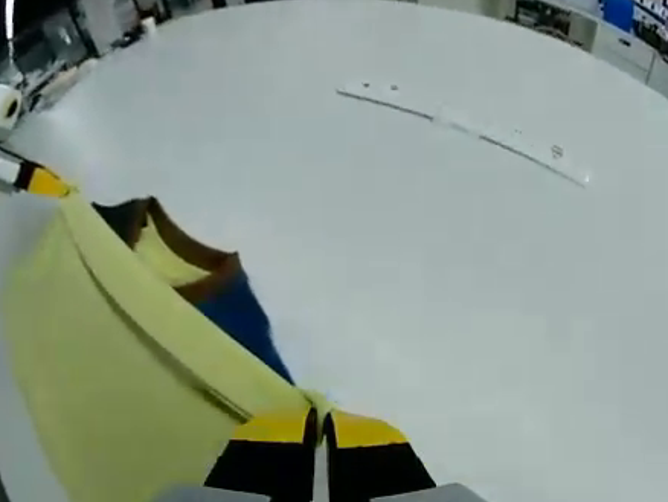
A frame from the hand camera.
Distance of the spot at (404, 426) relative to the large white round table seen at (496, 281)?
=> About 10.7 cm.
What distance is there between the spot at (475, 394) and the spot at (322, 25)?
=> About 70.7 cm.
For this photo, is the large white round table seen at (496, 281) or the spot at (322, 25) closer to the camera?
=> The large white round table seen at (496, 281).
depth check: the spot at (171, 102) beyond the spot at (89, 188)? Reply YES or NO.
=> YES.
